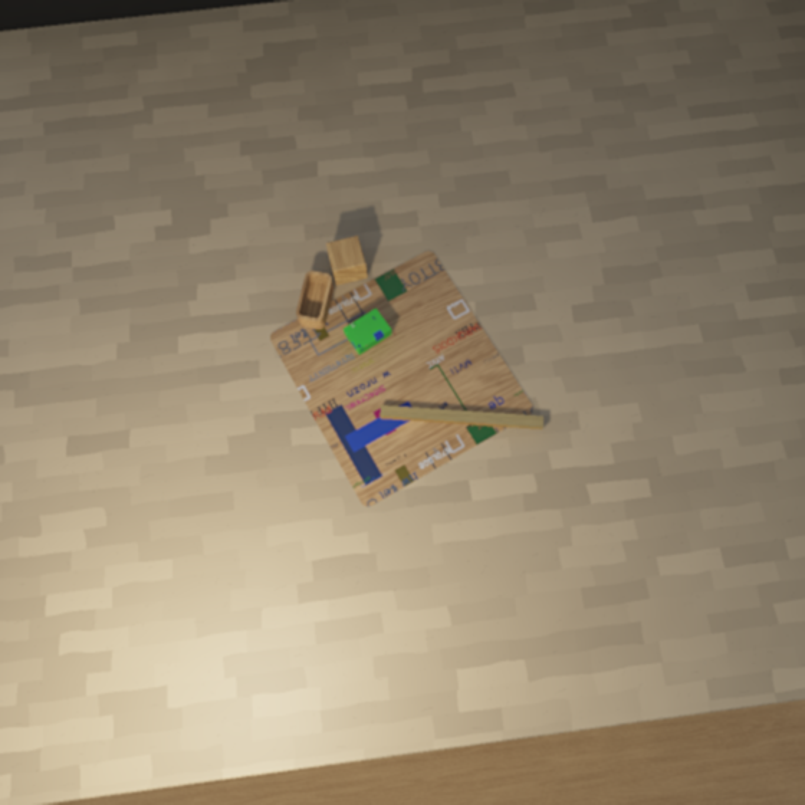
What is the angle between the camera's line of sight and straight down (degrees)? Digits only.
15
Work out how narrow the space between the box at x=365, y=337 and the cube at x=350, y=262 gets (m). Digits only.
0.06
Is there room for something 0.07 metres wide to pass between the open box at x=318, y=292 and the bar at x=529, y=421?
yes
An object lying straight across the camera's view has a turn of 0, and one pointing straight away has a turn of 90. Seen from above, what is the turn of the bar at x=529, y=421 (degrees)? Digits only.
4
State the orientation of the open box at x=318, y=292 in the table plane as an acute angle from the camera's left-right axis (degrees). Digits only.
79
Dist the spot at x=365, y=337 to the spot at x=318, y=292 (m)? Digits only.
0.11
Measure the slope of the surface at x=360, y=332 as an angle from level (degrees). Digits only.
1
